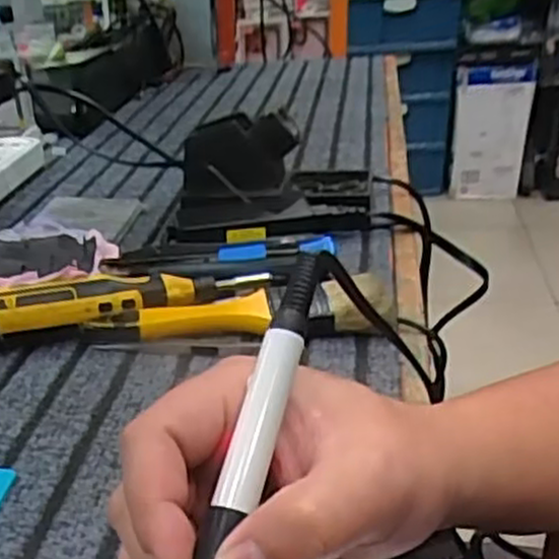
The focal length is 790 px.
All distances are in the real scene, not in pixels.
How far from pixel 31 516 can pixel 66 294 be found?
0.613 feet

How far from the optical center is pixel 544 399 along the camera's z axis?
0.327m

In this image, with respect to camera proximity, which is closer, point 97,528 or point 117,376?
point 97,528

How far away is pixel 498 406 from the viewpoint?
31.9cm

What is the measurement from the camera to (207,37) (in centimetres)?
147.4

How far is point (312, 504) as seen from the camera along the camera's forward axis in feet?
0.713

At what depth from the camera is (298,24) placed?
201.6 centimetres

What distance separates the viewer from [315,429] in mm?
253

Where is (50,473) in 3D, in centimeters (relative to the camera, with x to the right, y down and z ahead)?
(-11.5, 9.7, 37.6)

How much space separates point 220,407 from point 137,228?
47.7 centimetres

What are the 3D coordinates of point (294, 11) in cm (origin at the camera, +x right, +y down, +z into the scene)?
(2.4, -60.4, 196.6)

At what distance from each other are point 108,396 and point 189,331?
0.077 meters

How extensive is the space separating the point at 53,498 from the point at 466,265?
0.434 m

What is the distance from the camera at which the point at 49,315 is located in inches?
19.37

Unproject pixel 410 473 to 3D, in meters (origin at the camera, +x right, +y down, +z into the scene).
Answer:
(0.041, 0.061, 0.246)

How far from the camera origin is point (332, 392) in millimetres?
269

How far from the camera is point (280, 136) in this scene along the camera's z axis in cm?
68.7

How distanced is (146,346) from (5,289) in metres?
0.106

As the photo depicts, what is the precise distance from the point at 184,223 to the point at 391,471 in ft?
1.357
